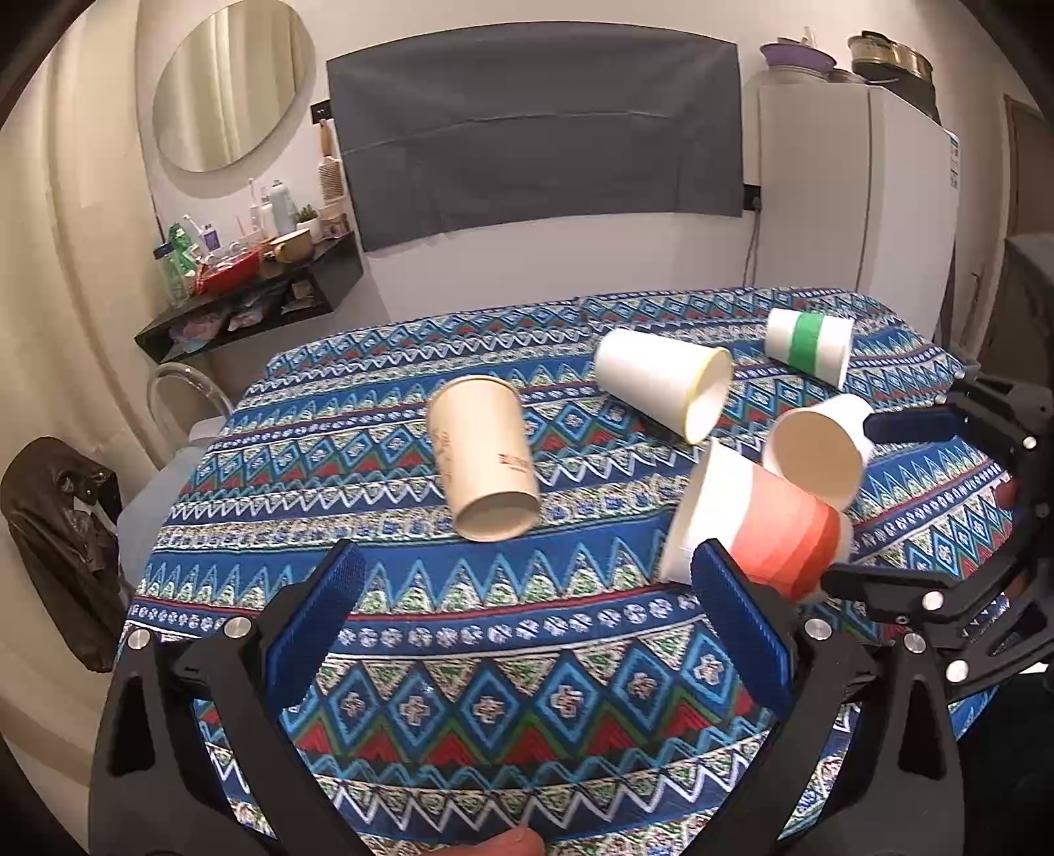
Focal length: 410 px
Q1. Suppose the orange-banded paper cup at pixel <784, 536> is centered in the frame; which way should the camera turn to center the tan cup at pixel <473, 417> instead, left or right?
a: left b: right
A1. a

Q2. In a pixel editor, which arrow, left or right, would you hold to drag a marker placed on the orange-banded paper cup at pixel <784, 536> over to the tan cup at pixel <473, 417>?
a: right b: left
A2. b

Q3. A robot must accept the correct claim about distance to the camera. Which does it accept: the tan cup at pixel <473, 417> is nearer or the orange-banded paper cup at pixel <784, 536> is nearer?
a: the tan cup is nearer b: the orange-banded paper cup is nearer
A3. b

